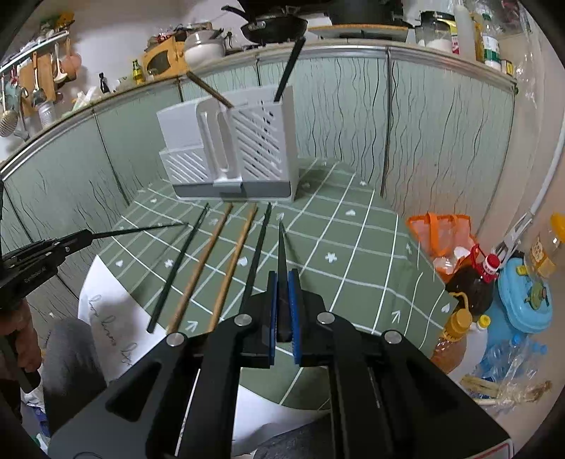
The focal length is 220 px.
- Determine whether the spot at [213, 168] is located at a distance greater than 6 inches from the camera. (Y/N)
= Y
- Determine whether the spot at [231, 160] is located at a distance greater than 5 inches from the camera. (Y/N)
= Y
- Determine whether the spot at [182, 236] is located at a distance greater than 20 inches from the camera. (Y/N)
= N
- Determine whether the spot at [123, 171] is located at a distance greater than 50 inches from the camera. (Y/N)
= N
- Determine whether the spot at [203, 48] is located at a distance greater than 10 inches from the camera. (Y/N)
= Y
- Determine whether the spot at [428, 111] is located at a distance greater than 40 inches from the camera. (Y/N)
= N
